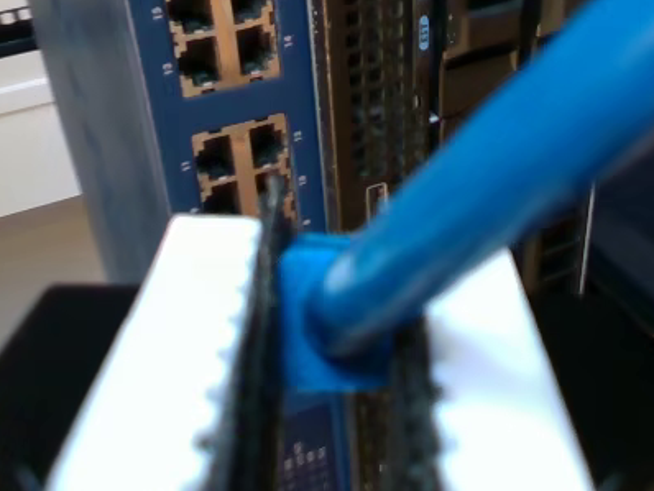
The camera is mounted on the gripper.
From where this photo was taken, how far away is the blue switch at <211, 9>?
1. 0.456 m 2. 0.244 m
Answer: 2
So which is further, the surface at <204, 156> or the surface at <597, 417>?
1. the surface at <204, 156> 2. the surface at <597, 417>
Answer: 1
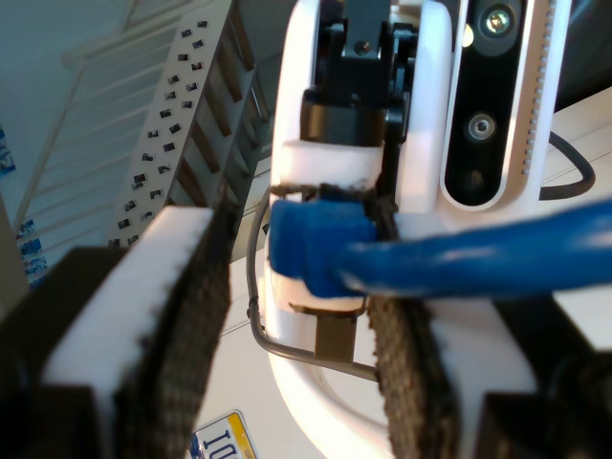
From where this photo was taken, how far away is the surface at <112, 90>?
1. 1.248 m 2. 4.306 m 3. 2.318 m 4. 7.998 m
Answer: 2
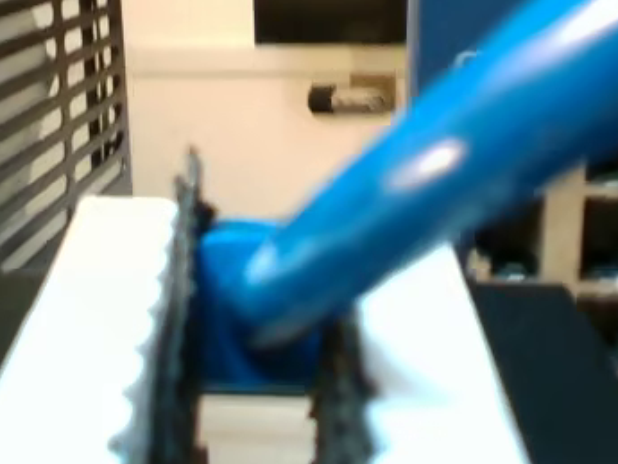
From where this photo was taken, how far away is the surface at <63, 113>?
1. 0.503 m 2. 0.235 m
Answer: 1
